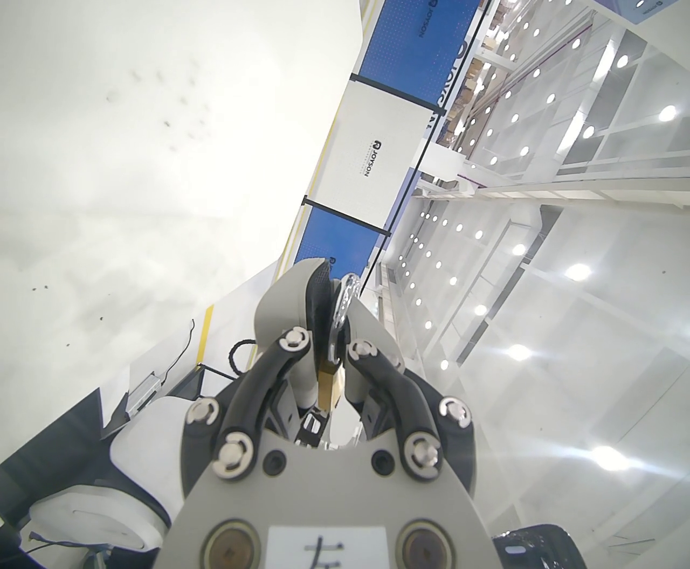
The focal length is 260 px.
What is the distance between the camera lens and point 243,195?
0.391 metres

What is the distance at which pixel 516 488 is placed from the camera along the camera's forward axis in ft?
11.686

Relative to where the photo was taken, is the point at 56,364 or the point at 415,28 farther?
the point at 415,28

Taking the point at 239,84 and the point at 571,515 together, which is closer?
the point at 239,84

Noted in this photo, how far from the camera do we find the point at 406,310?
7686mm

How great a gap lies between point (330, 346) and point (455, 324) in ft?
21.423

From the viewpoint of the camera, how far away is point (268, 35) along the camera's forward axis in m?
0.264

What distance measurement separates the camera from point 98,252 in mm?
198

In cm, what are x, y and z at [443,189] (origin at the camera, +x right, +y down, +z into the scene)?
(286.3, -250.5, 676.5)

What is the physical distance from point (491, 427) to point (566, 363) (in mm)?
1637

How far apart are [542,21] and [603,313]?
21.093ft

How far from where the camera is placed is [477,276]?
5.857 metres

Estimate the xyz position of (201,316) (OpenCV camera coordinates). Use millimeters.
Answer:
(-1015, 239, 1928)

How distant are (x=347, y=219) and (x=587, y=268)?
3.732m

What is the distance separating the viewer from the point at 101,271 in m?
0.209

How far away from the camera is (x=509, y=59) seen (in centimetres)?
566.3

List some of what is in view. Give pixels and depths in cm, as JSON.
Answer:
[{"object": "brass lock", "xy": [328, 384], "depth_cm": 12.2}]
